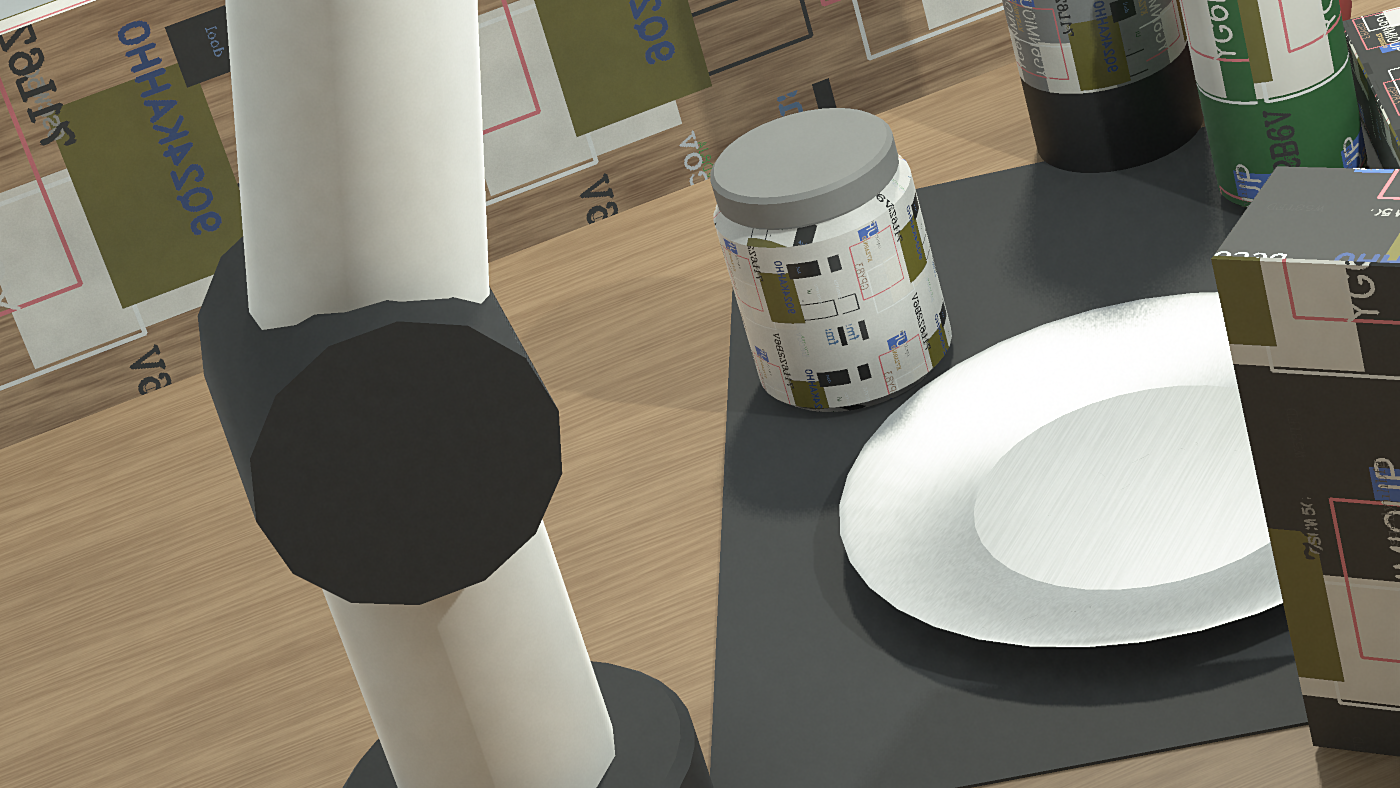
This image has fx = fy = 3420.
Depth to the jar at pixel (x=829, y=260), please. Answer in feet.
~4.4 ft
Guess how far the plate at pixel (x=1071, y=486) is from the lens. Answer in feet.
~4.2 ft
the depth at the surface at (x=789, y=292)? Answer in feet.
~4.5 ft
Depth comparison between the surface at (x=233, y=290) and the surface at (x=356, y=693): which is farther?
The surface at (x=356, y=693)
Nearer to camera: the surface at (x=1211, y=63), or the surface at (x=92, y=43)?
The surface at (x=1211, y=63)
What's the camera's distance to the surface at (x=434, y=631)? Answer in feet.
~3.6 ft
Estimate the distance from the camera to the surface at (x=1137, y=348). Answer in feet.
~4.4 ft
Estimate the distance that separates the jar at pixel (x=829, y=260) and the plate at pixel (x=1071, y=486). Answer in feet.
~0.4 ft
